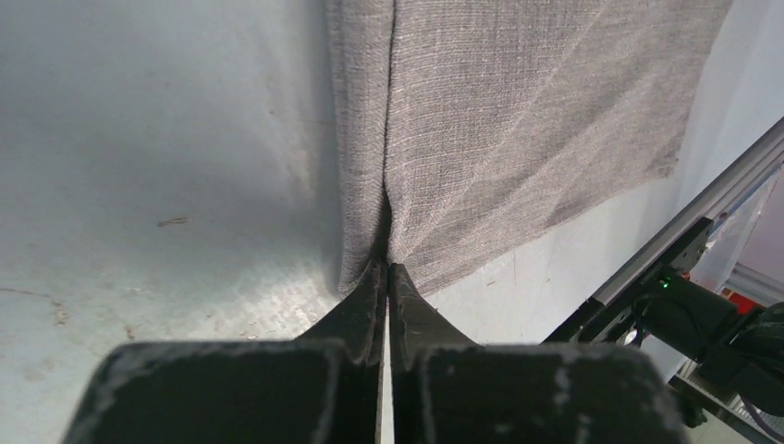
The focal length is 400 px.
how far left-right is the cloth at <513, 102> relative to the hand It comes to 5 centimetres to the right.
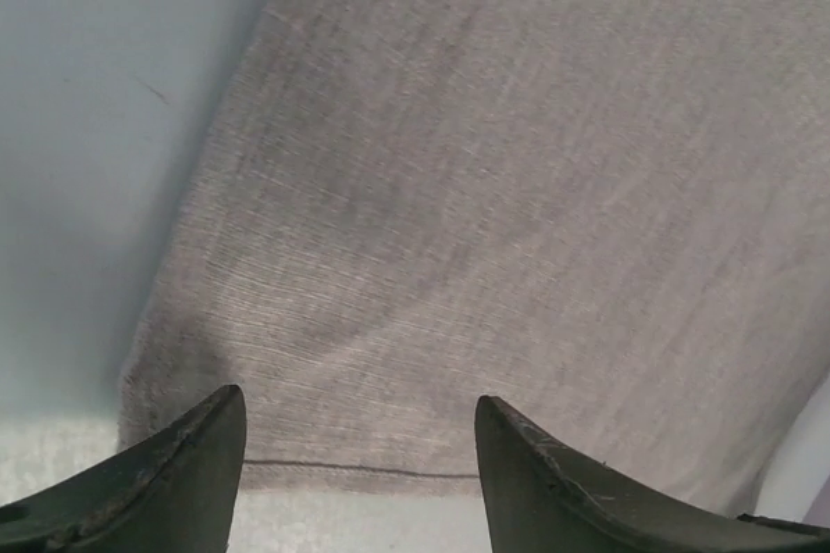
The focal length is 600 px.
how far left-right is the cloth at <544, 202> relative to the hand It comes to 6 centimetres to the right.
